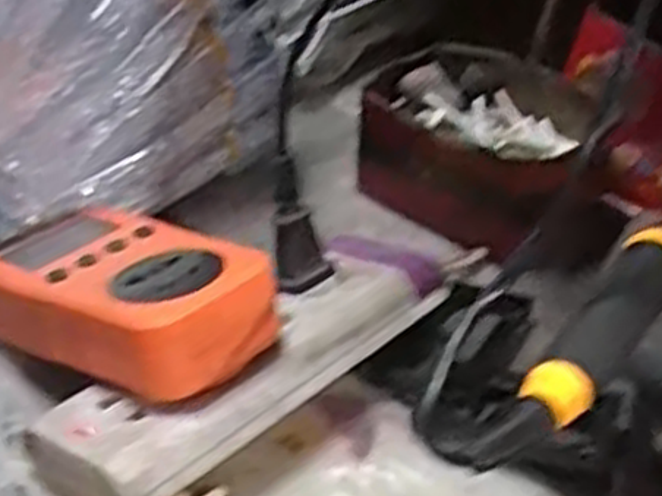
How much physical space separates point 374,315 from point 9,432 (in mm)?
146

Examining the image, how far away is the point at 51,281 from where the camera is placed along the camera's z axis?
0.375 metres

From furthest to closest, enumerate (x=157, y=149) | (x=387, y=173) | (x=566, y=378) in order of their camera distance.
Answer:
(x=387, y=173)
(x=157, y=149)
(x=566, y=378)

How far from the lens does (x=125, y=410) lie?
35.3 cm

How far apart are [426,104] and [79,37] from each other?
7.17 inches

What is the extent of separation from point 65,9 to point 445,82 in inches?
8.51

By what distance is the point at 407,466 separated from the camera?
1.272 feet

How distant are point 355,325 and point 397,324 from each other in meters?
0.022

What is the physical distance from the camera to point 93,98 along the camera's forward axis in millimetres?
431

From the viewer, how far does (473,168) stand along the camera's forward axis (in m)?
0.487

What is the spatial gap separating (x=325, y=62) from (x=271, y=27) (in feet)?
0.334

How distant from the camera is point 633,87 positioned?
1.603 ft

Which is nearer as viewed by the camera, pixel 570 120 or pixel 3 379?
pixel 3 379

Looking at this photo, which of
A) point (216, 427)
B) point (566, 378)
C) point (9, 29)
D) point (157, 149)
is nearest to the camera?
point (566, 378)

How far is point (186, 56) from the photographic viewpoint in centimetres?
45.7

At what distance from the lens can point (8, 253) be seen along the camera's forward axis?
15.86 inches

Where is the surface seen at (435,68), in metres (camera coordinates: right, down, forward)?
(0.055, -0.094, 0.546)

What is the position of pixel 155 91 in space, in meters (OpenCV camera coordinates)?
(-0.077, -0.069, 0.452)

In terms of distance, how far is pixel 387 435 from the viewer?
0.400m

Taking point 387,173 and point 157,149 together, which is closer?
point 157,149

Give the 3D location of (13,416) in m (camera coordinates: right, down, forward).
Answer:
(-0.123, 0.065, 0.390)

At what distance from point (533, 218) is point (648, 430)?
12.1 cm

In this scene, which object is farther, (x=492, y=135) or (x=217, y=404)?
(x=492, y=135)
